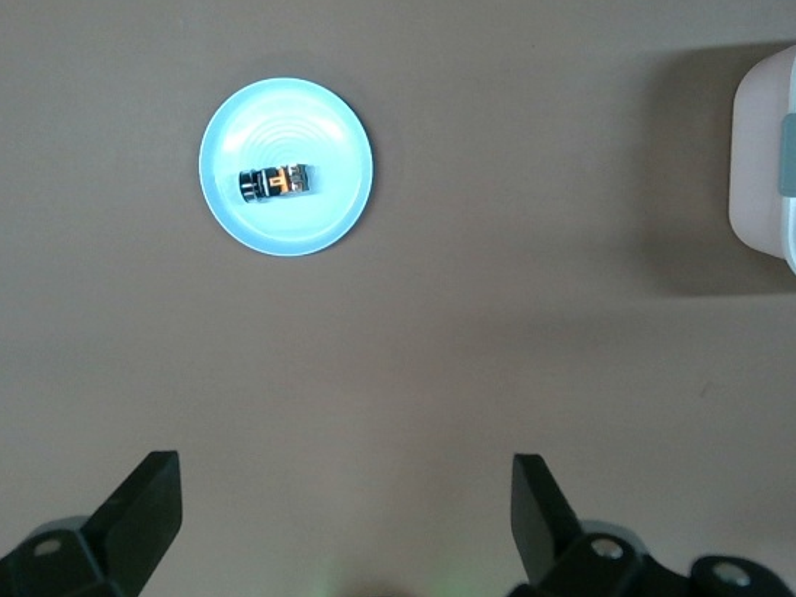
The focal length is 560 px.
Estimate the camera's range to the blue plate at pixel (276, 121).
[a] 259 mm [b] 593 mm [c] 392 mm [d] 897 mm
b
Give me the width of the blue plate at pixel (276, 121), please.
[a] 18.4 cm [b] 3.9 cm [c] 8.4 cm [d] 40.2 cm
a
